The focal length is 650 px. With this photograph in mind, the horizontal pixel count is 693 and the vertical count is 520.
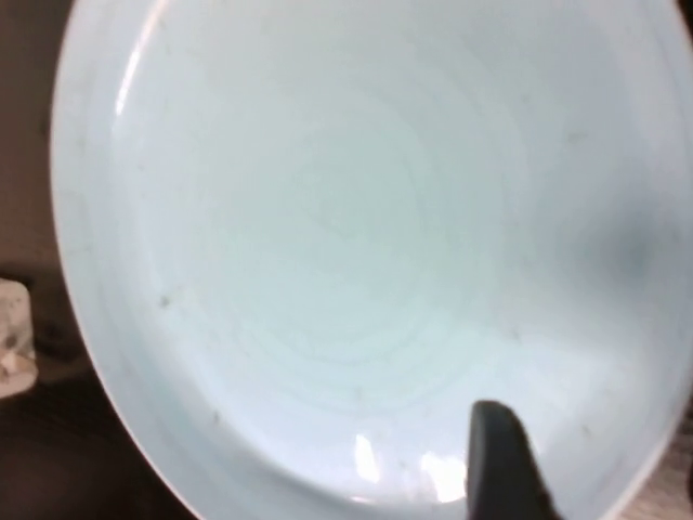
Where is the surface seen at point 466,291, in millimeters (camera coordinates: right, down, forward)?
(31, 5, 168)

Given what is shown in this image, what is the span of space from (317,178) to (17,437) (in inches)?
8.36

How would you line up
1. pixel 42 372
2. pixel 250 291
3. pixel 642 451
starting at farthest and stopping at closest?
pixel 42 372, pixel 250 291, pixel 642 451

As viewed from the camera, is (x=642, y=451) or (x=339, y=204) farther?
(x=339, y=204)

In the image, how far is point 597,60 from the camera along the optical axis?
144mm

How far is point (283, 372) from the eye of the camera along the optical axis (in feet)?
0.677

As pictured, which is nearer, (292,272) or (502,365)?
(502,365)

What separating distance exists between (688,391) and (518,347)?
3.7 cm

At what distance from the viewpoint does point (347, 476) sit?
197mm

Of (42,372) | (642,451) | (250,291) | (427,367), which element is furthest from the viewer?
(42,372)

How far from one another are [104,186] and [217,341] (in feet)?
0.221

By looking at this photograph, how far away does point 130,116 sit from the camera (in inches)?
8.96

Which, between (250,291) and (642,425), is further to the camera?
(250,291)

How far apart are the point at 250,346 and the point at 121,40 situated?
0.112m

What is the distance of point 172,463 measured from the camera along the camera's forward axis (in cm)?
21.6

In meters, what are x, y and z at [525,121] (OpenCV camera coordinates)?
(0.042, -0.036, 0.154)

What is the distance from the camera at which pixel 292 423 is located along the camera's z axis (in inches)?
8.14

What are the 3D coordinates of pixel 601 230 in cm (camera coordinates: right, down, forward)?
(5.7, -1.0, 14.8)

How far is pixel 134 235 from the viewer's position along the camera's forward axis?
231mm

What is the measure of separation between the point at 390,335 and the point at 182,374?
0.275 feet

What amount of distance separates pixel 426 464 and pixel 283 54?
123 millimetres

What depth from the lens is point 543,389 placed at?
0.159m

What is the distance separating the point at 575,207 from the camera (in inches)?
5.91
